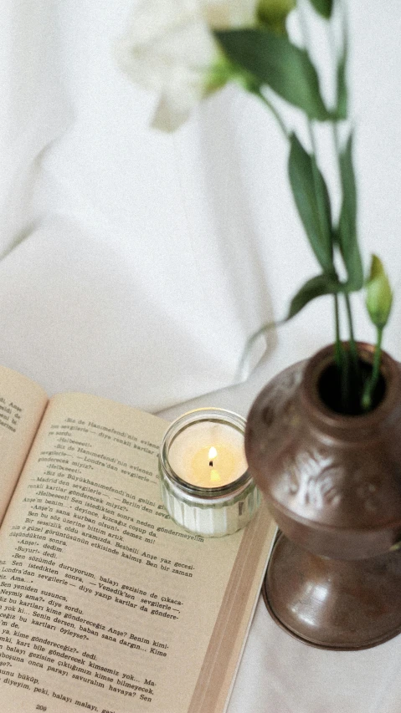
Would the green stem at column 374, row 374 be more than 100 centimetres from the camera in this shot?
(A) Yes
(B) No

B

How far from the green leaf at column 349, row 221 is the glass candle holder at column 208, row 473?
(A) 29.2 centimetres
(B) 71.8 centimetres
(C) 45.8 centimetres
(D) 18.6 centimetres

A

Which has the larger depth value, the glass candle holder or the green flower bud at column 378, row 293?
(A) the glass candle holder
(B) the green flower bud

A

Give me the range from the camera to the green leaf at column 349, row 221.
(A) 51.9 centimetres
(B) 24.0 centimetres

A

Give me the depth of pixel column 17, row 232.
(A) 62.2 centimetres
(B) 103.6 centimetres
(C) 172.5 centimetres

B

